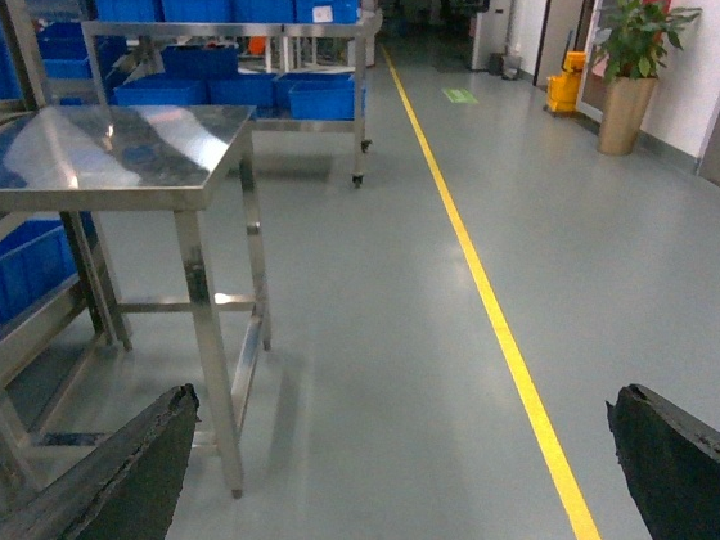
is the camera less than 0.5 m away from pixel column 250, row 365 No
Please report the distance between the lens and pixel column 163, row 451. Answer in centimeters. 8 cm
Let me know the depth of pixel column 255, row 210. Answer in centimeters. 142 cm
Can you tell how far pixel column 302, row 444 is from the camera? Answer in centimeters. 133 cm
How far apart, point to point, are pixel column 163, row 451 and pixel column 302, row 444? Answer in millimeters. 1326 mm
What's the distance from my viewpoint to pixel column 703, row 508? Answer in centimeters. 8 cm
